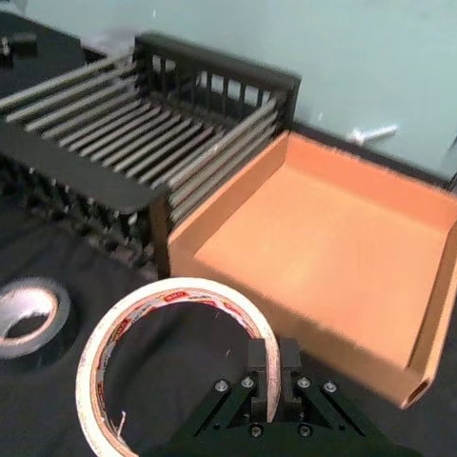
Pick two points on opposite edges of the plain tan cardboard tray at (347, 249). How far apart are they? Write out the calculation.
Physical span ≈ 20.4 cm
Opposite edges: (226, 183), (451, 314)
Span in the image = √((451 − 226)² + (314 − 183)²) = 260 px
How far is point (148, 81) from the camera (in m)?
0.479
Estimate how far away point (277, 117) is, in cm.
39.4
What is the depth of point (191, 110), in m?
0.470
